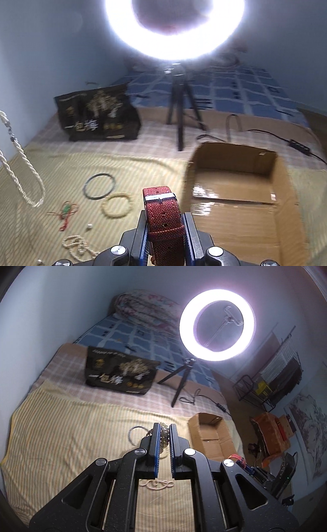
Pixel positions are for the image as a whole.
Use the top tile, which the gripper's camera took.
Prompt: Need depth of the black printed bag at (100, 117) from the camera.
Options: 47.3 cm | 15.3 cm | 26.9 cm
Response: 47.3 cm

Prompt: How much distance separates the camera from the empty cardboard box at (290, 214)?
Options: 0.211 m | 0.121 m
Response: 0.211 m

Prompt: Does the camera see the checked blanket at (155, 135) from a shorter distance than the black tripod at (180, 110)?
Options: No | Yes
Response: No

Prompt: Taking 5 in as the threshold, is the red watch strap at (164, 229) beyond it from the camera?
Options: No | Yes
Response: No

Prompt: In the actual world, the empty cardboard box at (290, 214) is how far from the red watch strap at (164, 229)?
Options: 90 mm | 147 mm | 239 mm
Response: 239 mm

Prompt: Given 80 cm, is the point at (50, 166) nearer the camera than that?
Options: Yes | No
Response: Yes

